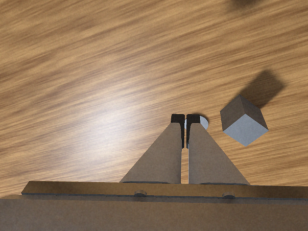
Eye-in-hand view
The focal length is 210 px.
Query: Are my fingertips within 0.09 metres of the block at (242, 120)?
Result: yes
